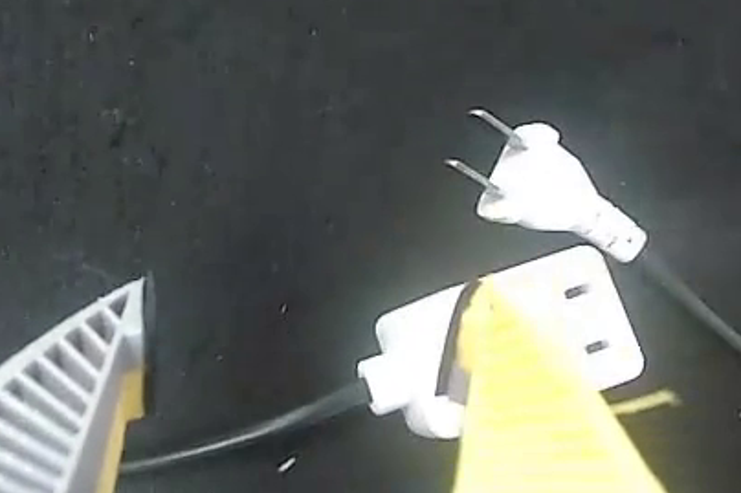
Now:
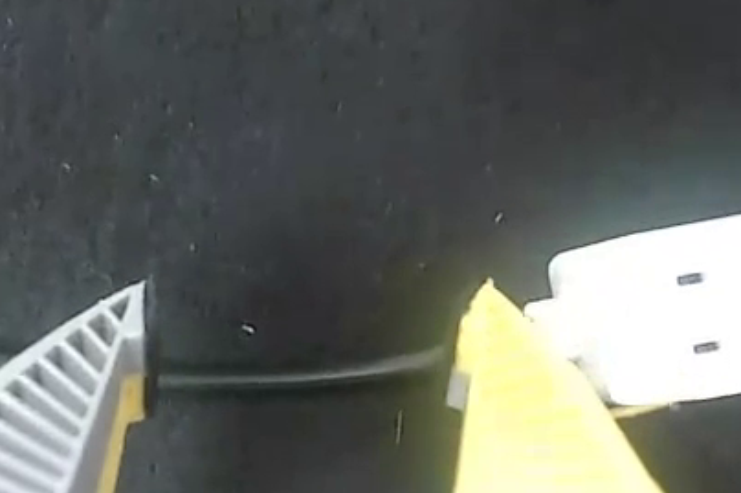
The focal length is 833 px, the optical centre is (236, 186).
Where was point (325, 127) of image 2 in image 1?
[125, 245]
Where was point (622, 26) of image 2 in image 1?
[370, 139]
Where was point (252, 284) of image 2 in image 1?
hidden
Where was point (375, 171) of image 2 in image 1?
[171, 280]
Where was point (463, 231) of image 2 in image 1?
[251, 326]
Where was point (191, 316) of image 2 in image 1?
hidden
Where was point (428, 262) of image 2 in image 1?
[223, 356]
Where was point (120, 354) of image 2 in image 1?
on the gripper
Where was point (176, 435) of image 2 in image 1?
out of view
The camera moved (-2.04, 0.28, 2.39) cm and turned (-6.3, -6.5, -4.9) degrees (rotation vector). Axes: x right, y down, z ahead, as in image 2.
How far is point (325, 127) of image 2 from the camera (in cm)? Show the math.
In image 1: (125, 245)
Lens distortion: small
With the camera's turn undone = (125, 245) rotated by (6.3, 6.5, 4.9) degrees = (220, 148)
Shift in x = 220 − 325 = -105 px
Pixels from centre = 220 − 236 = -16 px
Depth = (focal length × move right − pixels from centre × move ahead) / shift = (833 × (-2.04) − (-16) × 2.39) / (-105) = (-1699.32 − (-38.24)) / (-105) = -1661.08 / (-105) = 15.8 cm
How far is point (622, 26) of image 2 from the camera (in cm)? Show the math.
In image 1: (370, 139)
Lens distortion: small
With the camera's turn undone = (370, 139) rotated by (6.3, 6.5, 4.9) degrees = (479, 60)
Shift in x = 479 − 622 = -143 px
Pixels from centre = 479 − 236 = 243 px
Depth = (focal length × move right − pixels from centre × move ahead) / shift = (833 × (-2.04) − 243 × 2.39) / (-143) = (-1699.32 − 580.77) / (-143) = -2280.09 / (-143) = 15.9 cm
